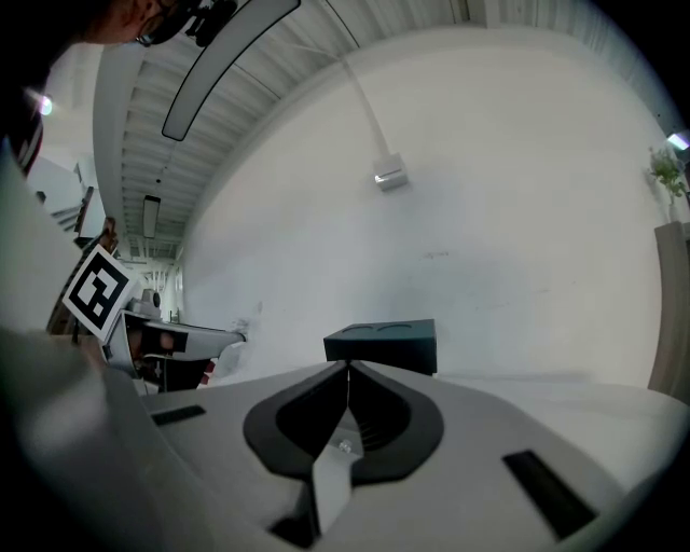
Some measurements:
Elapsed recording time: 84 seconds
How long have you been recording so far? 84 seconds
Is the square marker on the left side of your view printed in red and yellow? No, it's black and white
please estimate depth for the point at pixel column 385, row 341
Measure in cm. approximately 29.1 centimetres
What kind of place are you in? An indoor room with white walls
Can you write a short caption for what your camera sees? A gripper with black fingers points toward a dark green box in front of a plain white wall.
